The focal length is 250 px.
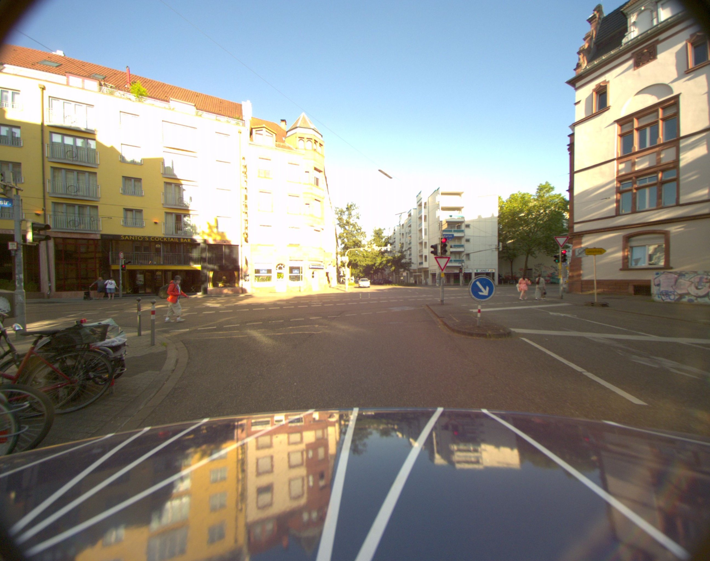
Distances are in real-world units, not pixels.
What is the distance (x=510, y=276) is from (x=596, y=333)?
61.9 m

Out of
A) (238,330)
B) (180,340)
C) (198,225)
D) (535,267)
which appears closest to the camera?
(180,340)

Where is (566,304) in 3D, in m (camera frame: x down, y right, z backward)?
(1.22, 12.32, -14.60)

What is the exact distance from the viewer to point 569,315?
10.4 meters

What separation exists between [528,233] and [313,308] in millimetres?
53332

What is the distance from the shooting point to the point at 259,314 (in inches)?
440

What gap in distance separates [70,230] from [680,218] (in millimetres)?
42460

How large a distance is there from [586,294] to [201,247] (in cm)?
3308

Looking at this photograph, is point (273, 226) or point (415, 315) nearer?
point (415, 315)

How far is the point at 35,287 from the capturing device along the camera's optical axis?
1933 centimetres

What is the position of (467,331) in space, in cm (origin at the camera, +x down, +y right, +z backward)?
(127, 298, -665)

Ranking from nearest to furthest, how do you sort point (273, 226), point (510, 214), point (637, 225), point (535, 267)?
point (637, 225) < point (273, 226) < point (510, 214) < point (535, 267)

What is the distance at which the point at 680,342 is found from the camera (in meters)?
6.15

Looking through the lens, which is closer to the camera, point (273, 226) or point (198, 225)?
point (198, 225)

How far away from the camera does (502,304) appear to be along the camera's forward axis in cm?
1445

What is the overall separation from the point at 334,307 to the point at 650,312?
1427 cm

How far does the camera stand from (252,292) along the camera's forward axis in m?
25.8

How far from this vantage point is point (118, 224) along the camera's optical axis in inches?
831

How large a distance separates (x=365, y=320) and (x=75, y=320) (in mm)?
11856

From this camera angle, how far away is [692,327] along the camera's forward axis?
8187mm

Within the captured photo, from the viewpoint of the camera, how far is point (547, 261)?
176ft

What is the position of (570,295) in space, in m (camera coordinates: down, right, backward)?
(0.92, 16.57, -19.29)

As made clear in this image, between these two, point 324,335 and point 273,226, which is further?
point 273,226
